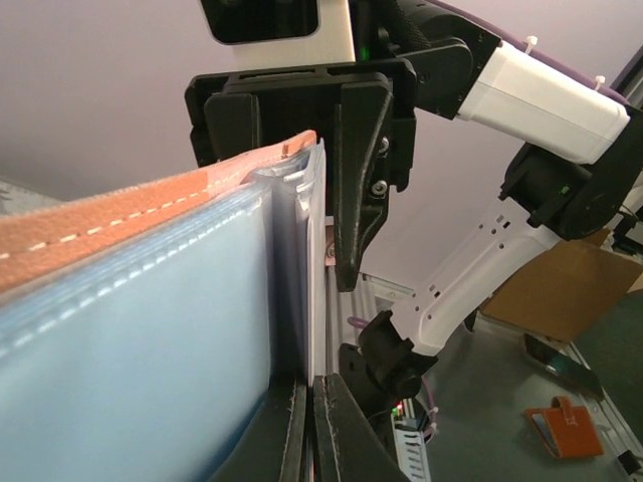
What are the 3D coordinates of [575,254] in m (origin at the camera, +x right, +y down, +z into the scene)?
(0.484, 0.026, 0.848)

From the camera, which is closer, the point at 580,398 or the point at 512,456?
the point at 512,456

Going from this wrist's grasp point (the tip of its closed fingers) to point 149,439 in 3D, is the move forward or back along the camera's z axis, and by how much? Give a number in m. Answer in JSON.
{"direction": "back", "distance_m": 0.035}

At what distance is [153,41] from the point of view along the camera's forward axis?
63.5cm

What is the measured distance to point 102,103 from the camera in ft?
2.237

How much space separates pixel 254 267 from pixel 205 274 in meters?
0.014

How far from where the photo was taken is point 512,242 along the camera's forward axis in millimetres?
446

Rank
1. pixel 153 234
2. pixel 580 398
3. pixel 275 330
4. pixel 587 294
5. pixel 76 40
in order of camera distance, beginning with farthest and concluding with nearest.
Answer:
pixel 587 294 → pixel 580 398 → pixel 76 40 → pixel 275 330 → pixel 153 234

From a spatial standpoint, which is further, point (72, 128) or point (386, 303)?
point (386, 303)

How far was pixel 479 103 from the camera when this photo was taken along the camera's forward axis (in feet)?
1.028

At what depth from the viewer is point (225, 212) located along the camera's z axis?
74mm

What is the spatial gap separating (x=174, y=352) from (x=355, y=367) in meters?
0.597

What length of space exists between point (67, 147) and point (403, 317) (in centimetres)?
61.9

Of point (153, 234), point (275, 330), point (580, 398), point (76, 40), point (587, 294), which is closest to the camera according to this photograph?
point (153, 234)

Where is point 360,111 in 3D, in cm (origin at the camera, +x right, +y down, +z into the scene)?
(1.4, -4.8, 16.4)

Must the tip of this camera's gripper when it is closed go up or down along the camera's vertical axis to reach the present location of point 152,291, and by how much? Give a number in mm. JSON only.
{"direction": "up", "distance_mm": 27}

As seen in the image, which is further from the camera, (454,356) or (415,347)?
(454,356)

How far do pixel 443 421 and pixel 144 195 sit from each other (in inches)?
26.53

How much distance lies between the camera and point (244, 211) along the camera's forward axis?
7.8 cm

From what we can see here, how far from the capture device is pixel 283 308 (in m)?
0.090

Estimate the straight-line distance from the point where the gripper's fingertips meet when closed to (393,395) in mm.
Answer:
467

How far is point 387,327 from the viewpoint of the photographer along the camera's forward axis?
0.529m

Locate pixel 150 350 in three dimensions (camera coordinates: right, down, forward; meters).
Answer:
(-0.024, 0.015, 0.060)

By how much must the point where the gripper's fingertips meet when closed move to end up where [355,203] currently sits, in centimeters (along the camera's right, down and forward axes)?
(1.4, -4.7, 5.3)

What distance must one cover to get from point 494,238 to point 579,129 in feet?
0.455

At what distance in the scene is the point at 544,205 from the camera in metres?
0.425

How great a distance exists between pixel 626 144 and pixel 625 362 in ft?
9.691
